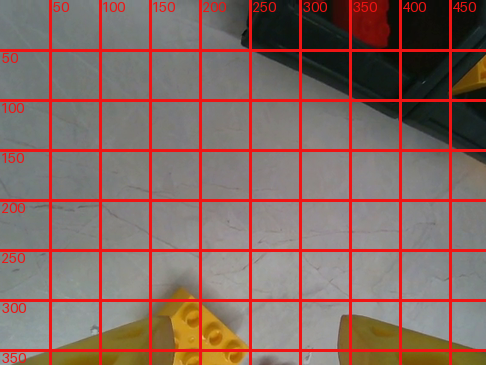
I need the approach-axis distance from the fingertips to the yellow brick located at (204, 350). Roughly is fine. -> 5 cm
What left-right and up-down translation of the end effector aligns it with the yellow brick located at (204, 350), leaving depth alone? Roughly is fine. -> left: 3 cm, down: 7 cm
